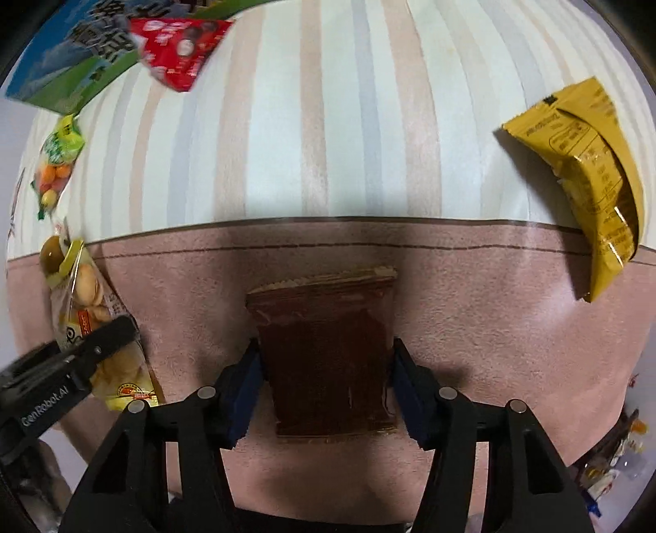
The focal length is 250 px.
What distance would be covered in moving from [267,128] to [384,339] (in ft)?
0.392

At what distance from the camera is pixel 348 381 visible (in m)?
0.113

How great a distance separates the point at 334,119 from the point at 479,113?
0.081 m

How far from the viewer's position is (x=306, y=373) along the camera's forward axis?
0.112 m

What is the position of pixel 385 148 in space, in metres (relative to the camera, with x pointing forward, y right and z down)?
(0.107, 0.027, -0.065)

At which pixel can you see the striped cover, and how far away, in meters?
[328,123], 0.106 meters

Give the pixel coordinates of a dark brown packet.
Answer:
(324,328)

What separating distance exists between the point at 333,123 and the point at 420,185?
0.052 meters

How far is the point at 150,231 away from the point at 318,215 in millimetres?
107

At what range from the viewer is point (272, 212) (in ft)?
0.389

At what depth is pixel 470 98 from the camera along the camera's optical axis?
93 millimetres

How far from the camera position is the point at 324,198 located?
0.116 metres

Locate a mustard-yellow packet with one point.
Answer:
(586, 172)

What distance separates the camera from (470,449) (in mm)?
48

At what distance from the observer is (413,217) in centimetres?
11.4

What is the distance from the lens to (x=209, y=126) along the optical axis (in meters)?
0.110

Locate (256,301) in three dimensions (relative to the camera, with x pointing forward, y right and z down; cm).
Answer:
(10.5, -3.2, 0.8)
